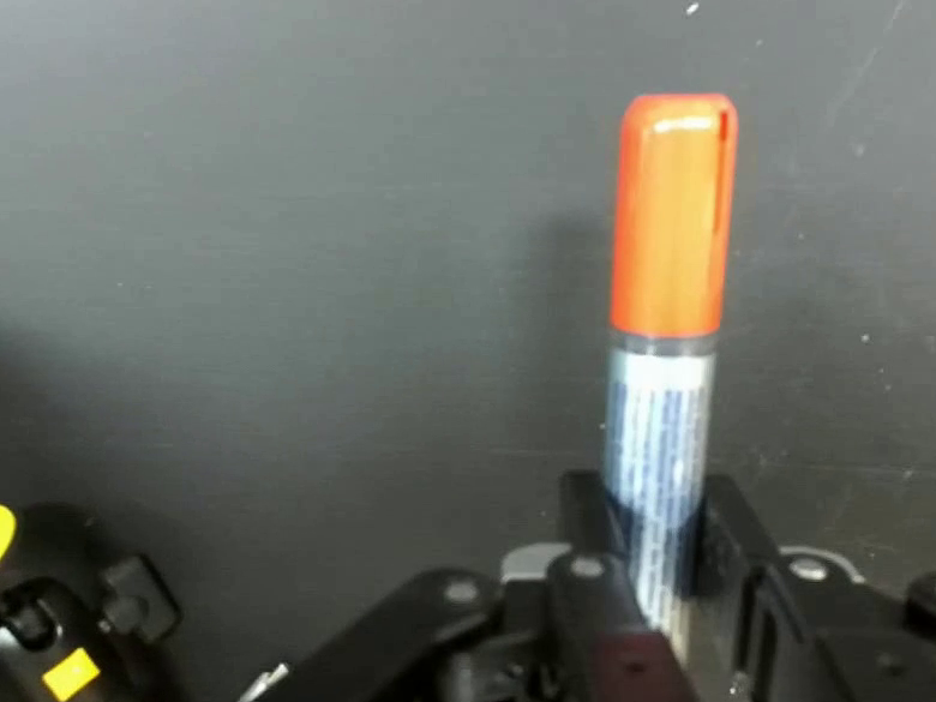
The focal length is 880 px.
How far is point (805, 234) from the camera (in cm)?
20.0
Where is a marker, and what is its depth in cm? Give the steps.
Pixel: (678, 127)
Edge pixels: (609, 368), (711, 376)
Size in the image = sqrt((711 - 609)^2 + (376 - 368)^2) = 102 px
Real size ≈ 1.7 cm
Depth = focal length * real size / size in the image = 880 * 1.7 / 102 = 14.7 cm
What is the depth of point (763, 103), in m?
0.191
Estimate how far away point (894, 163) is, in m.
0.194
